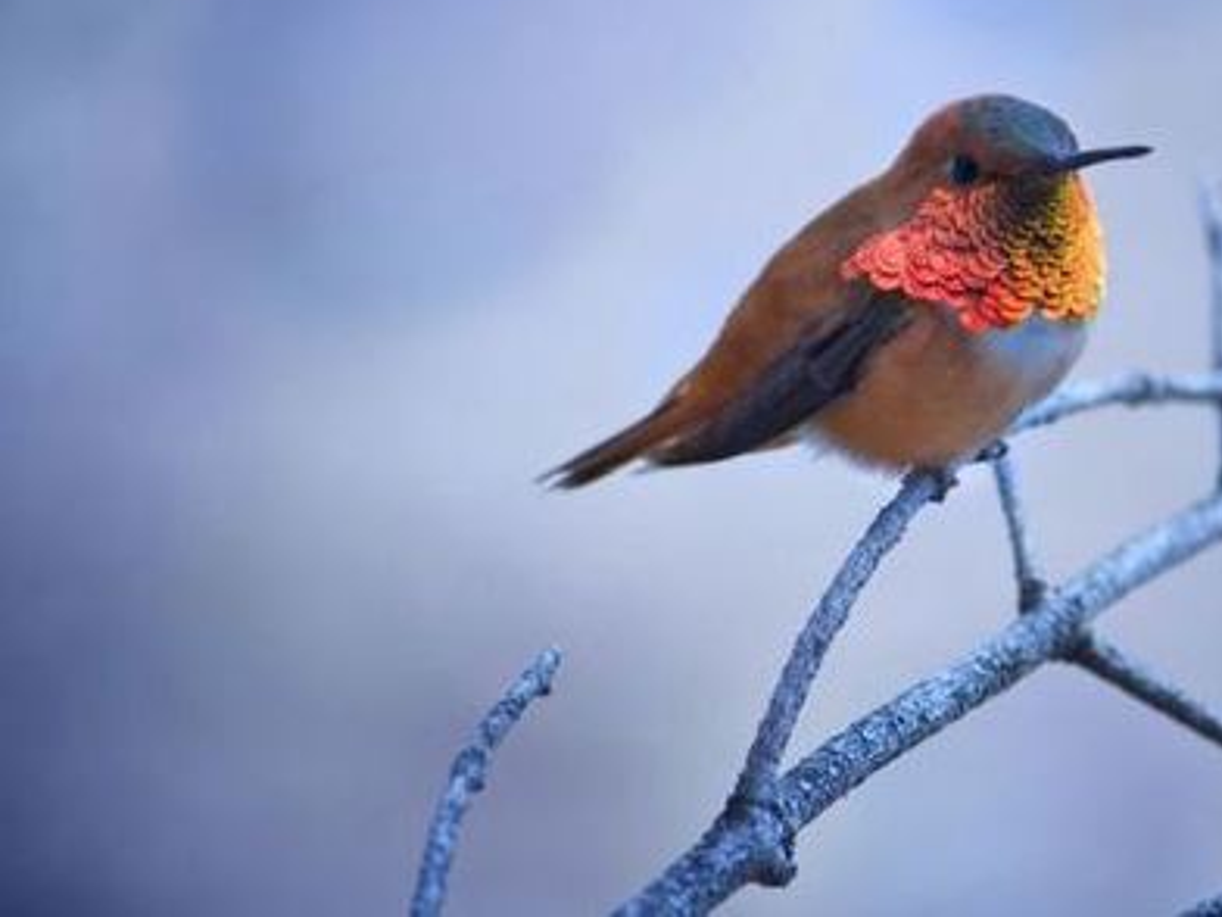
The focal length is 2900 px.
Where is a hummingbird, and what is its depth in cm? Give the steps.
Location: (899, 307)
Opposite edges: (562, 488), (1148, 151)
Span in pixels = √((1148 − 562)² + (488 − 151)²) = 676 px
True span ≈ 7.7 cm
Distance from the camera = focal length × true span ÷ span in pixels = 2900 × 7.7 ÷ 676 = 33.0 cm
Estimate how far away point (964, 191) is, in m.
0.324
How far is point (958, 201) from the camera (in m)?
0.325
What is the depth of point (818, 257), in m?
0.331
